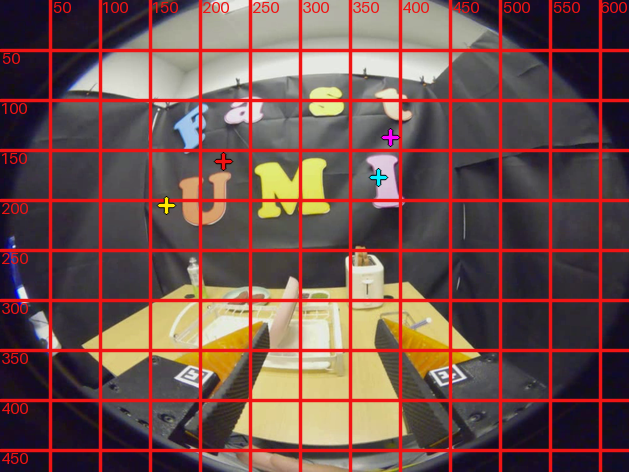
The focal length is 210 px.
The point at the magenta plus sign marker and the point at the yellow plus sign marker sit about 127cm from each other.
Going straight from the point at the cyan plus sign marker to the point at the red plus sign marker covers 78cm.
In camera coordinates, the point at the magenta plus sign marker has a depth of 92cm.
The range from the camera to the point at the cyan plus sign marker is 94cm.
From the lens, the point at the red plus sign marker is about 95cm away.
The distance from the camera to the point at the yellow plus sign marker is 96cm.
